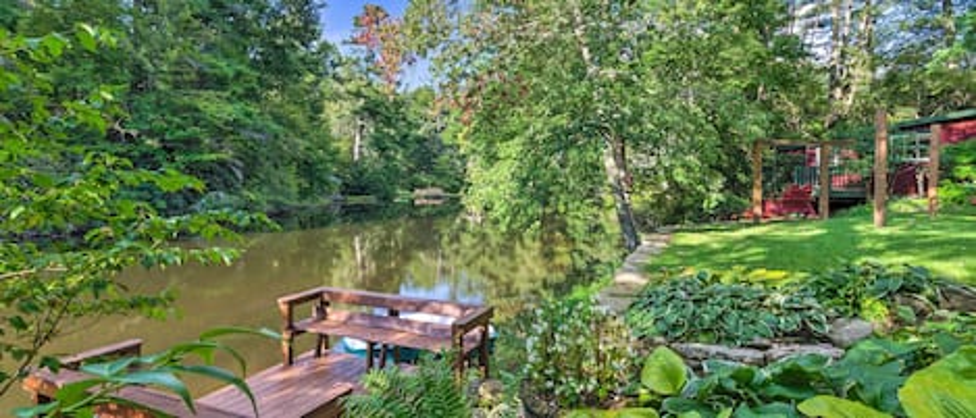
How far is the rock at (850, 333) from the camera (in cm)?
354.4
